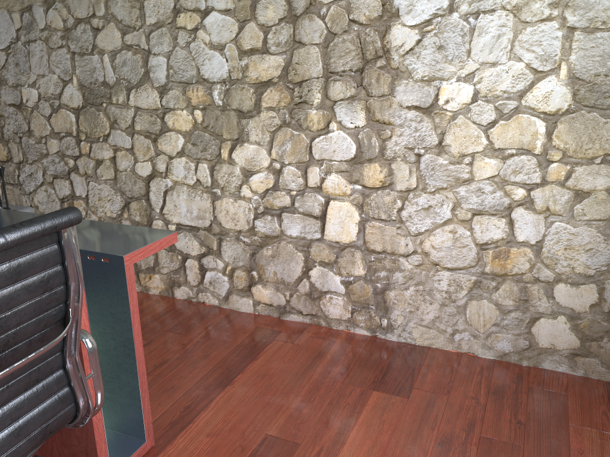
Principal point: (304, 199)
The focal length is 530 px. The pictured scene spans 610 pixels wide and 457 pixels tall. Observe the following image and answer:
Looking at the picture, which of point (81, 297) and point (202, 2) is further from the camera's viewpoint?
point (202, 2)

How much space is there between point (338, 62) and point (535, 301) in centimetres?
133

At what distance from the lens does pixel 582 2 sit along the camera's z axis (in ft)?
6.23

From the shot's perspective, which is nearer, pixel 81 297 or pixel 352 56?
pixel 81 297

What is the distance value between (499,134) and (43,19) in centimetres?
254

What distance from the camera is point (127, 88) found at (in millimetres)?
2860

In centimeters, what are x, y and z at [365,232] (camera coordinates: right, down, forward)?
(28, 16, 248)

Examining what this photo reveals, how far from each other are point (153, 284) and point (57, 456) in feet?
4.72

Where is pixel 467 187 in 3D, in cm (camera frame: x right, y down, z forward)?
(69, -5, 222)

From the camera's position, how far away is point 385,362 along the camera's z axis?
2355 millimetres

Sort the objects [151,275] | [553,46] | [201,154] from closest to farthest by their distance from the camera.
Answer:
[553,46] → [201,154] → [151,275]

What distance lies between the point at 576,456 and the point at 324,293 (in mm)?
1253

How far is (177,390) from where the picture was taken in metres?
2.20

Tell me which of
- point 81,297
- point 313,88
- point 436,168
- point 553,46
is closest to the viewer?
point 81,297

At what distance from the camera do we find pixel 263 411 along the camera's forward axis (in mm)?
2049

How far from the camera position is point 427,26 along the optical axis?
2.14m

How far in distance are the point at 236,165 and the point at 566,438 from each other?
5.98 ft

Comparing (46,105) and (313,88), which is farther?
(46,105)

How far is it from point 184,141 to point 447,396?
1.76 meters

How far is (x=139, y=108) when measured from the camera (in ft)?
9.38

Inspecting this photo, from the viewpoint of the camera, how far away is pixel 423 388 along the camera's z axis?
2164 mm

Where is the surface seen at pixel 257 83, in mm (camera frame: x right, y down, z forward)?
(-227, -554, 2530)

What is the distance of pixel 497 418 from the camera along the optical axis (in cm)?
197
